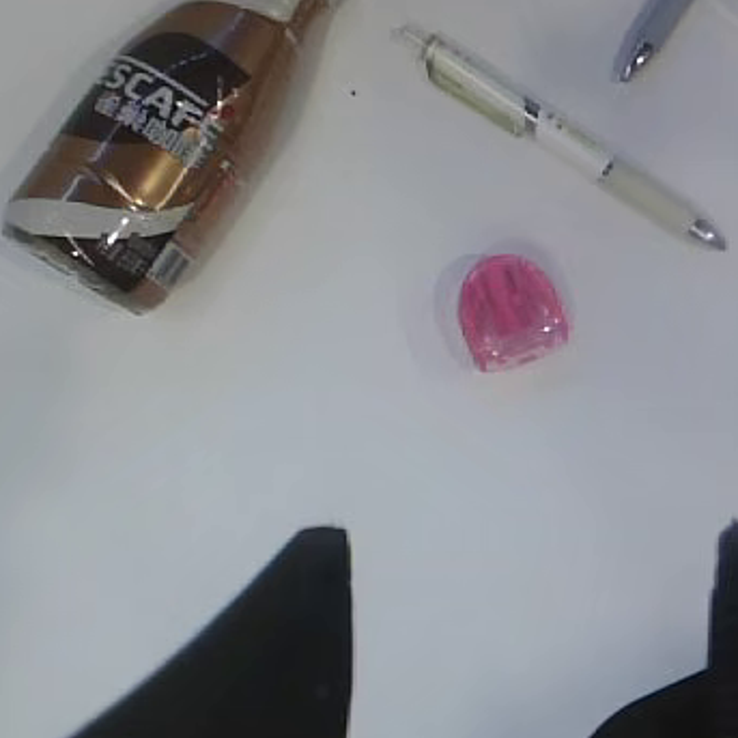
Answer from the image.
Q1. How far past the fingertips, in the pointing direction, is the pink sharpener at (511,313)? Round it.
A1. approx. 0.26 metres

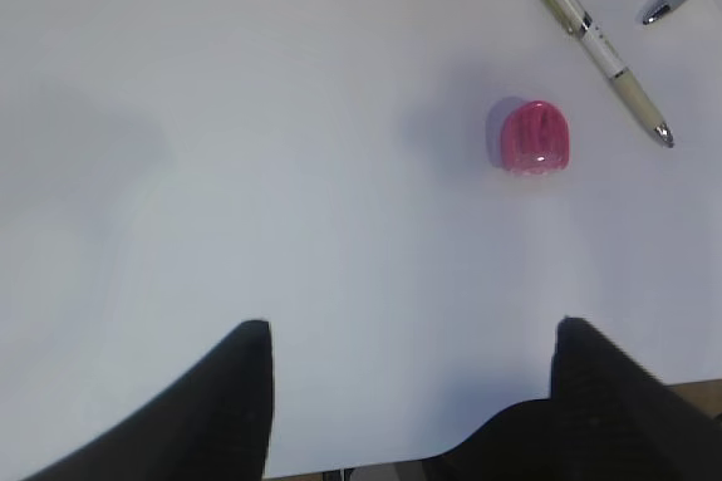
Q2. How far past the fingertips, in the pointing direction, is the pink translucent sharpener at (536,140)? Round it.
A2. approx. 0.24 metres

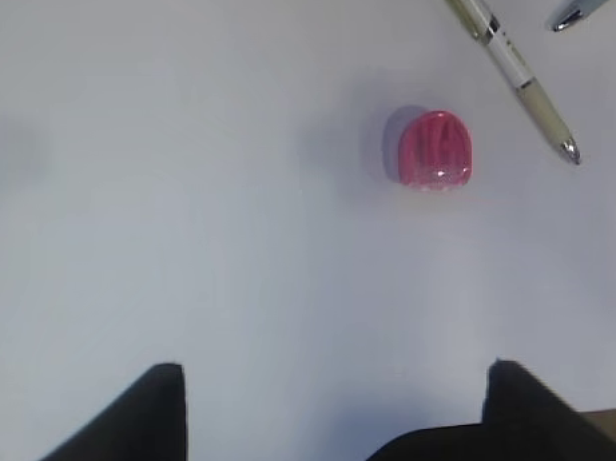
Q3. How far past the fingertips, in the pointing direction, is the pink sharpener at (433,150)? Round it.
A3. approx. 0.24 metres

